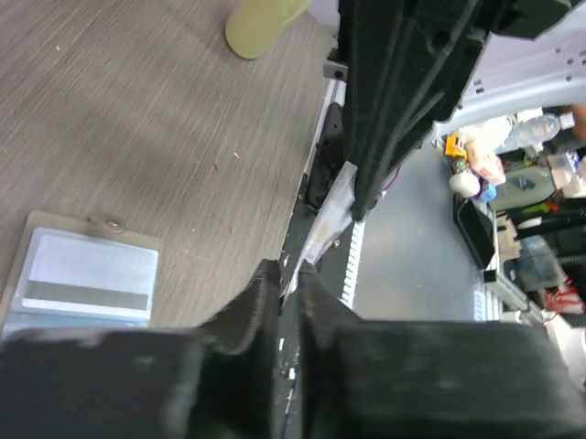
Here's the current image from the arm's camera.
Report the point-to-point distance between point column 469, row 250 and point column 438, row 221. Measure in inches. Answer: ~5.0 in
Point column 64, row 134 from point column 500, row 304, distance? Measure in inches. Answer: ~34.4 in
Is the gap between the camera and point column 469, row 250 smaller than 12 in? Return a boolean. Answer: false
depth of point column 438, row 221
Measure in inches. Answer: ~28.0 in
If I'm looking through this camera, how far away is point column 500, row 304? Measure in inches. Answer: ~31.8 in
